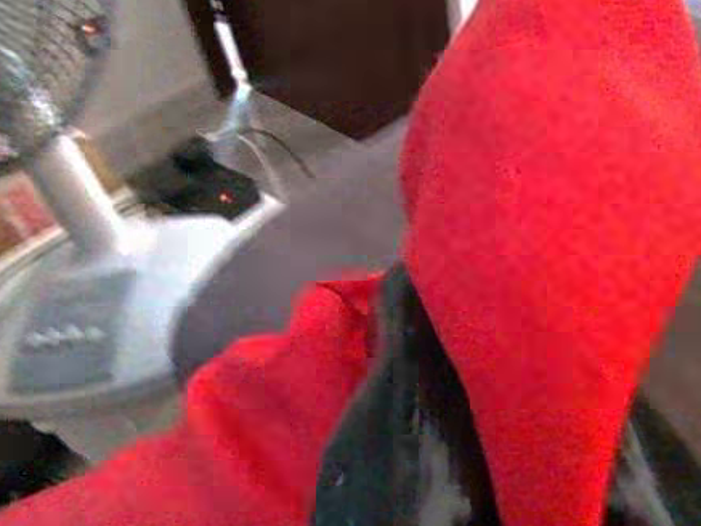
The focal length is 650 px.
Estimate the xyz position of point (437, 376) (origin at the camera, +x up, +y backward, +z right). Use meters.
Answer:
(-0.011, -0.061, 0.008)

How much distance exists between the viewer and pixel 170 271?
0.64 metres

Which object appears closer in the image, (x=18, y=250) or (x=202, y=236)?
(x=202, y=236)

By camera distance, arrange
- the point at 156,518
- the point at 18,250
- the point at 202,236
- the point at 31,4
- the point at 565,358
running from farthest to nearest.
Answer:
1. the point at 18,250
2. the point at 202,236
3. the point at 31,4
4. the point at 156,518
5. the point at 565,358

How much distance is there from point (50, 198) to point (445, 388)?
640 mm

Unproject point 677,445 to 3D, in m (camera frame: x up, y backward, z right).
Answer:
(-0.018, -0.060, 0.032)

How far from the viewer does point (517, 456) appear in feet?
0.18

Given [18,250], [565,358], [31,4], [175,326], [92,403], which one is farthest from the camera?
[18,250]

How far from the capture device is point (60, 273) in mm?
649

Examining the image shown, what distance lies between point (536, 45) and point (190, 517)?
0.278ft

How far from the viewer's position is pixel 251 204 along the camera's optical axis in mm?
777

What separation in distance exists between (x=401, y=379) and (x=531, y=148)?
2.6cm

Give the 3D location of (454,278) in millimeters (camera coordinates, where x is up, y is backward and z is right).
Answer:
(-1, -62, 10)

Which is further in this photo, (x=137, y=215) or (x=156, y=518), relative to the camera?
(x=137, y=215)

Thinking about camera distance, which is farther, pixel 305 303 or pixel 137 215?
pixel 137 215

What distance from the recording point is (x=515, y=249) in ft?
0.19

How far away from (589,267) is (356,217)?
0.802ft

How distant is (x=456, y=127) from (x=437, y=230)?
1.2 centimetres

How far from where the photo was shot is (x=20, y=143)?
442 mm

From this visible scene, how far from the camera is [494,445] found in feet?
0.19

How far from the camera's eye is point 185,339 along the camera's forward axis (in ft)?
0.99

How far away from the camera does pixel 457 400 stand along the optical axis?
2.34 inches
